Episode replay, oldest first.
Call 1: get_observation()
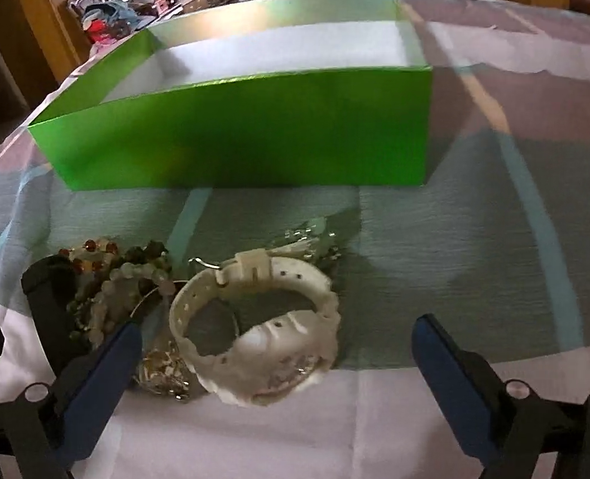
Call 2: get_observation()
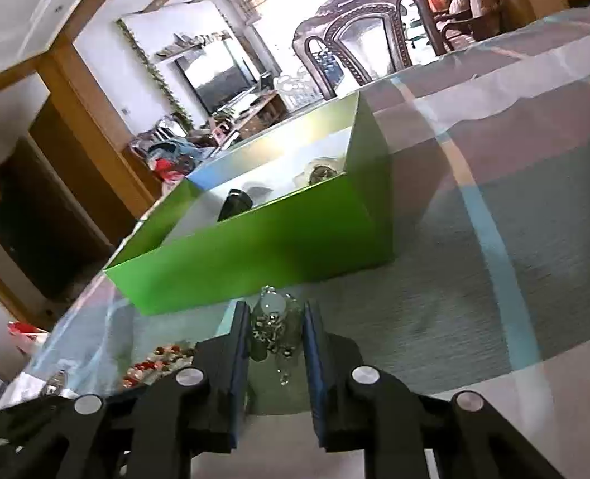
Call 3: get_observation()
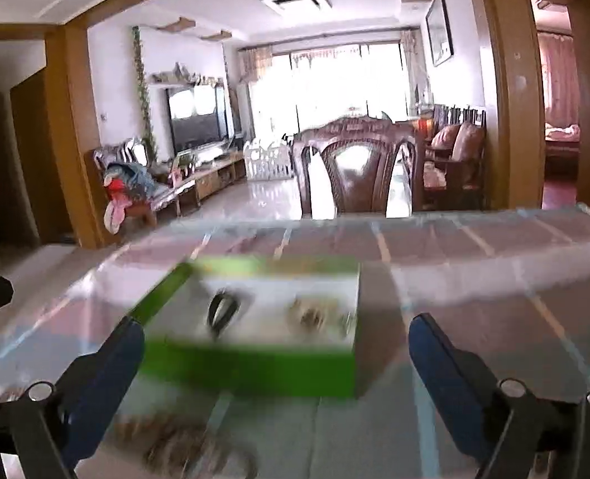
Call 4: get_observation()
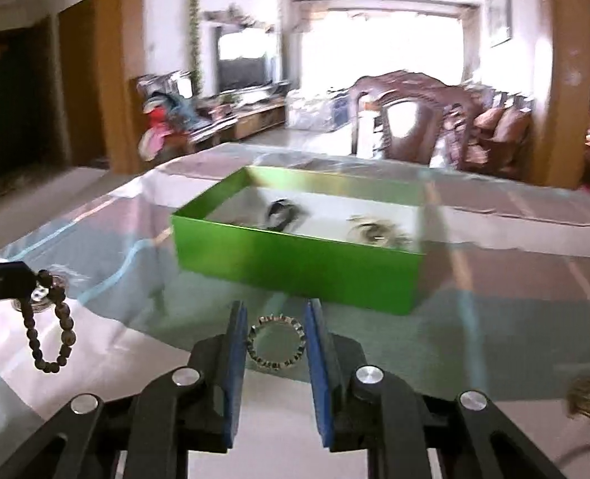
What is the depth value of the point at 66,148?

3527 mm

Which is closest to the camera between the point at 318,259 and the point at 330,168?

the point at 318,259

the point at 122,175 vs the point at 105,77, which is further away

the point at 122,175

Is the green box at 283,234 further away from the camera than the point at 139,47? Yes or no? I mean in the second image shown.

no

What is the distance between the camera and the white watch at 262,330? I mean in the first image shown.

106 mm

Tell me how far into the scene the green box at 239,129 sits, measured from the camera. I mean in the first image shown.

175 mm

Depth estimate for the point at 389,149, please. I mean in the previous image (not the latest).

1056 mm

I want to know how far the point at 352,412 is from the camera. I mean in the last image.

73 mm

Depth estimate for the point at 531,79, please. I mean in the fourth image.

2186 mm

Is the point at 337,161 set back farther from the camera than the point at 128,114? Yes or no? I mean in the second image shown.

no

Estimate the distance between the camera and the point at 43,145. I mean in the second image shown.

3295 mm

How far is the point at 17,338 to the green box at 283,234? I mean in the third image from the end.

2503 mm

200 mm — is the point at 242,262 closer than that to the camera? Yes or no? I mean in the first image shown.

yes

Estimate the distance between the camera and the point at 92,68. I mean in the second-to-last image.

2848 mm

